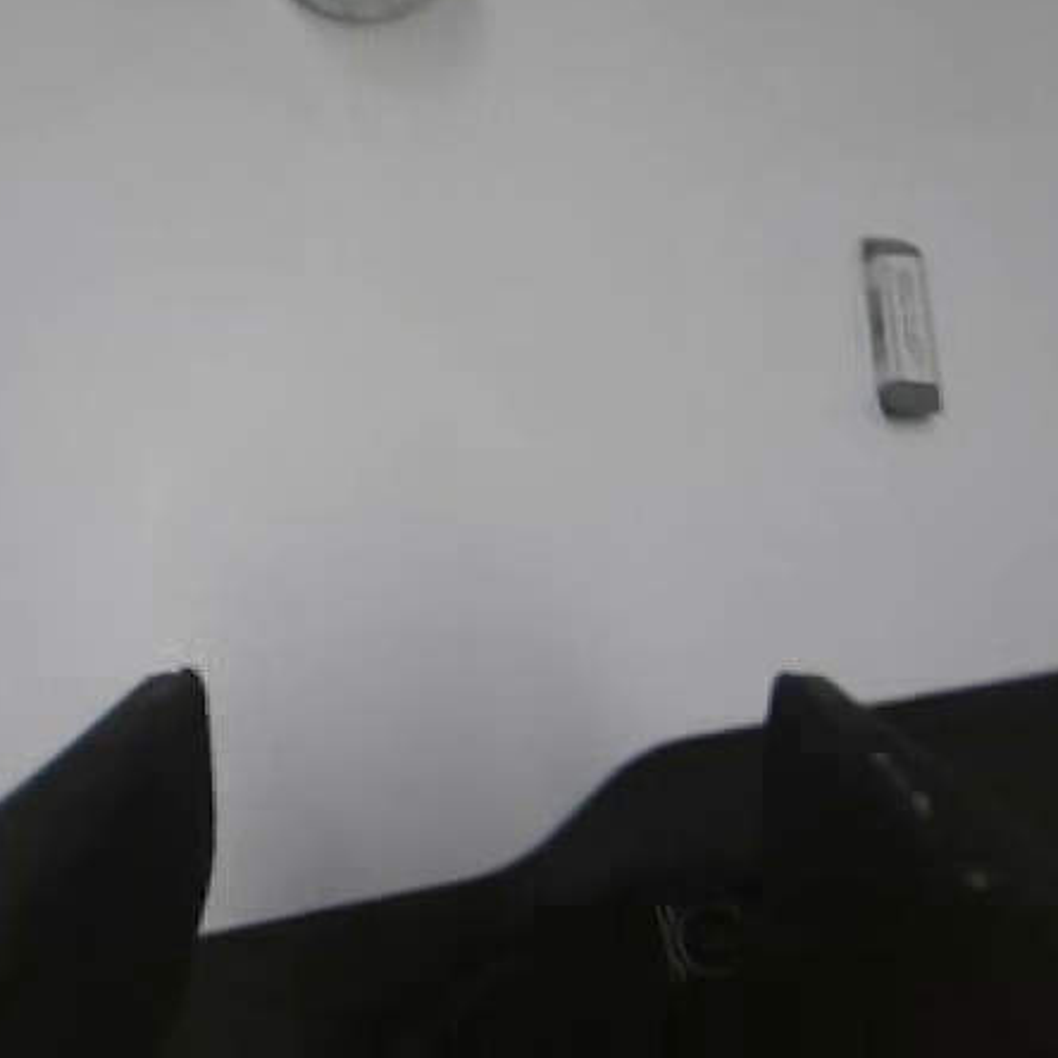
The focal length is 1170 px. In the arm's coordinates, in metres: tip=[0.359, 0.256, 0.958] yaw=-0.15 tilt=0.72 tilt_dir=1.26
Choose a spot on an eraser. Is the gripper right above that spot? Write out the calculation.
Eraser: pixel (904, 327)
Going straight down, the gripper lands at: (366, 832)
Gap right in the picture ≈ 0.159 m
Gap up in the picture ≈ 0.150 m
Picture right, in the arm's axes = (cos(yaw), sin(yaw)) = (cos(-0.15), sin(-0.15)) = (0.989, -0.149)
Picture up, in the arm's axes = (-sin(yaw), cos(yaw)) = (0.149, 0.989)
Move = gap right × picture right + gap up × picture up = 0.159 × (0.989, -0.149) + 0.150 × (0.149, 0.989) = (0.180, 0.125) m
Goal = tip + move = (0.359, 0.256) + (0.180, 0.125) = (0.539, 0.381) m
Length of the move = √(0.180² + 0.125²) = 0.219 m
Lined up (within 0.02 m)? 0.219 ≥ 0.02, so no
